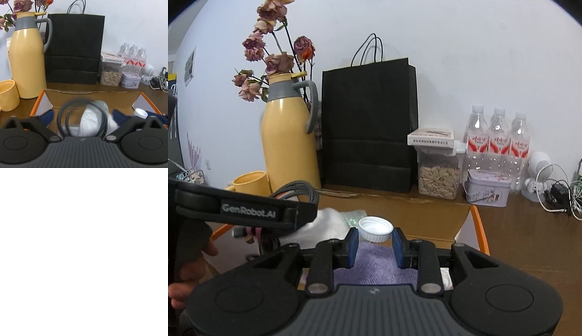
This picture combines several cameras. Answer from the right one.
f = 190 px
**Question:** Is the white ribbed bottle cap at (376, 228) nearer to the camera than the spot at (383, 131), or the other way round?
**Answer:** Of the spot at (383, 131) and the white ribbed bottle cap at (376, 228), the camera is closer to the white ribbed bottle cap at (376, 228).

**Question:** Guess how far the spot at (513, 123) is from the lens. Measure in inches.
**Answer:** Seen from the camera, the spot at (513, 123) lies at a depth of 15.6 inches.

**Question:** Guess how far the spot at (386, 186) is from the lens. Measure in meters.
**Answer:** The distance between the lens and the spot at (386, 186) is 0.483 meters.

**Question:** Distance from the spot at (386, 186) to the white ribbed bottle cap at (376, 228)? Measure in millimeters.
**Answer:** Measured point to point, the white ribbed bottle cap at (376, 228) and the spot at (386, 186) are 342 millimeters apart.

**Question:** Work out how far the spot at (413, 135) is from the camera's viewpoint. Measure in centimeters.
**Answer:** The distance between the lens and the spot at (413, 135) is 38.1 centimeters.

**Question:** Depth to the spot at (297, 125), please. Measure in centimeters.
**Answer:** The camera sees the spot at (297, 125) at a depth of 39.3 centimeters.

